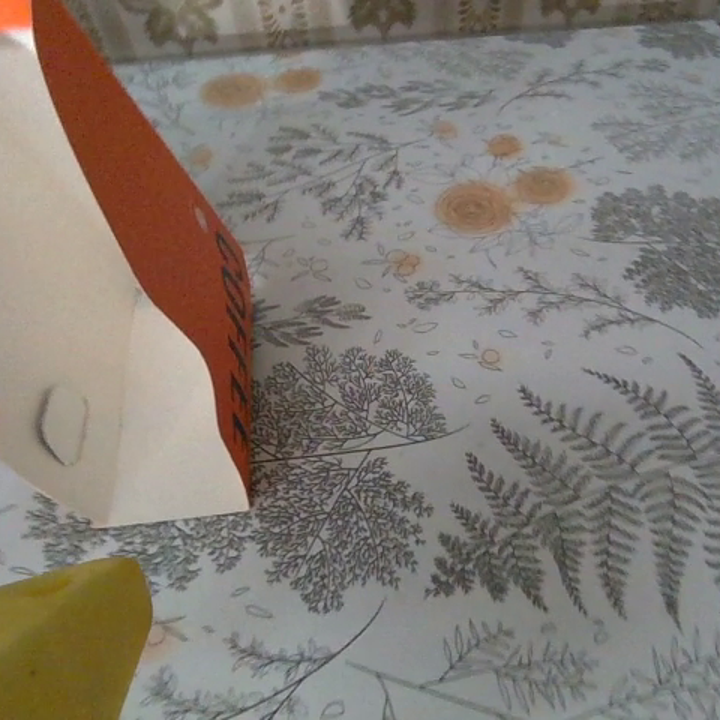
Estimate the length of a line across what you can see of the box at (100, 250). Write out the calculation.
Real span ≈ 15.8 cm
Endpoints: (100, 54), (100, 525)
Span in pixels = 525 − 54 = 471 px
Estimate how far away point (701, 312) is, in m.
0.265
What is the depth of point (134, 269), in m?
0.150
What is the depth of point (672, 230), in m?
0.296
